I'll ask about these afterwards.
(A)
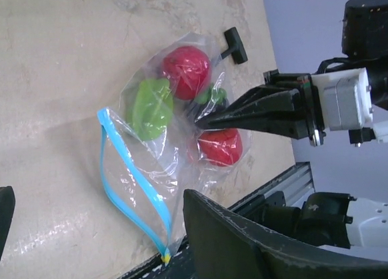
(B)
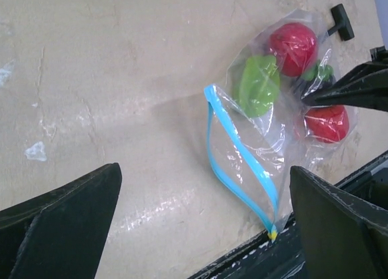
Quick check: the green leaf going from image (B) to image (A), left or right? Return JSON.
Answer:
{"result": "left"}
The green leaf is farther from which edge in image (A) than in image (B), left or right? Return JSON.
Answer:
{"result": "right"}
